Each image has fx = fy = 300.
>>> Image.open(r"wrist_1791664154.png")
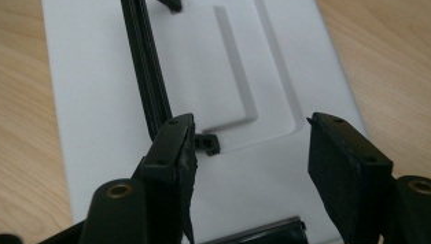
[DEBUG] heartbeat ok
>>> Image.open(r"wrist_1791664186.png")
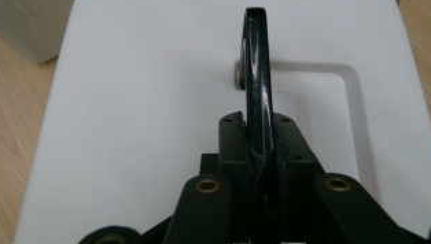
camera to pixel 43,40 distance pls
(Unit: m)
0.258
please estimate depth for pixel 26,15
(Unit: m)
0.227
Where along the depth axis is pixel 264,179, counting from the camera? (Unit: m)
0.083
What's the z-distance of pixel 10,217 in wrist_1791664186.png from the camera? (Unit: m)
0.249
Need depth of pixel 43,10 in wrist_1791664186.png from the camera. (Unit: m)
0.233
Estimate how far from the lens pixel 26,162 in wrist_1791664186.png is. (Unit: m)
0.261
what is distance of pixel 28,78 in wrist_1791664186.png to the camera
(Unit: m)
0.281
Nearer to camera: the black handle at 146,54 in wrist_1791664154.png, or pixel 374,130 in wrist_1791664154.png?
black handle at 146,54 in wrist_1791664154.png
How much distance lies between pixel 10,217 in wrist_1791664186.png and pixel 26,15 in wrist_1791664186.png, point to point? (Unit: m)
0.161
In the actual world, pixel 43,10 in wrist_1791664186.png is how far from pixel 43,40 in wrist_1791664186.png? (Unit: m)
0.033
